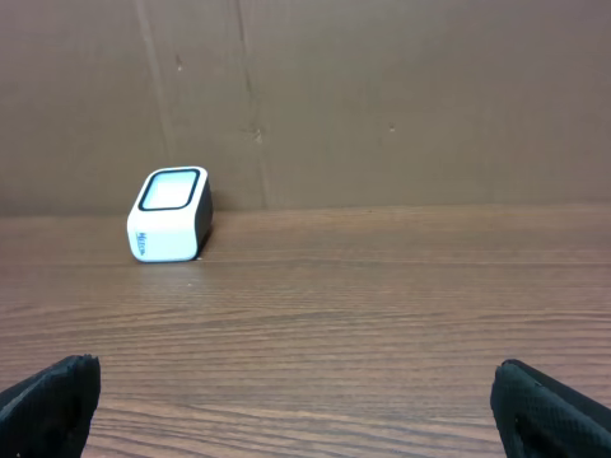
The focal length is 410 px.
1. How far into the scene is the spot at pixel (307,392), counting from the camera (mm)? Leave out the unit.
321
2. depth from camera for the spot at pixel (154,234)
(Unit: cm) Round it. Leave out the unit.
51
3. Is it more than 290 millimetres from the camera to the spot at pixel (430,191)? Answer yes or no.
Yes
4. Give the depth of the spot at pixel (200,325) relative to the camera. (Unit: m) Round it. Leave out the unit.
0.41
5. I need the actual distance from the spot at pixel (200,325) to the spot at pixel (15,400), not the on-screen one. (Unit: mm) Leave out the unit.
348
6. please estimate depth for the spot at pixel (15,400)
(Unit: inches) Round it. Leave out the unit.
3
